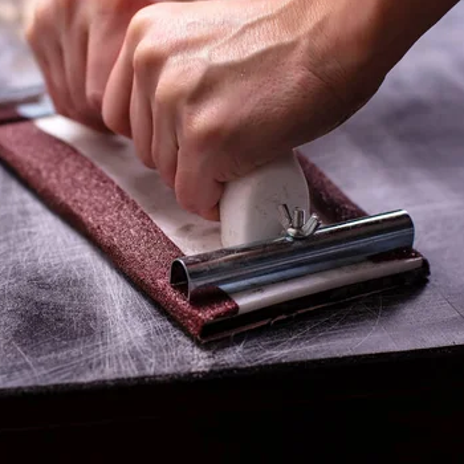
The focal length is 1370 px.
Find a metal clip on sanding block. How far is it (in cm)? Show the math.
Pixel: (292, 255)
Edge pixels: (170, 281), (411, 228)
Size in the image = sqrt((411 - 170)^2 + (281 - 228)^2) = 247 px
Real size: about 10.3 cm
Depth = focal length * real size / size in the image = 1370 * 10.3 / 247 = 57.1 cm
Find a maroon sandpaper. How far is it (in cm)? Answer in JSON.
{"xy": [125, 215], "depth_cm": 62.5}
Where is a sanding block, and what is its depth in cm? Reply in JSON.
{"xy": [251, 230], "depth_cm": 58.9}
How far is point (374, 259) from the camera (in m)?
0.591
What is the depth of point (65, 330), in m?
0.561
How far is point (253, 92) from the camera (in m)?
0.577
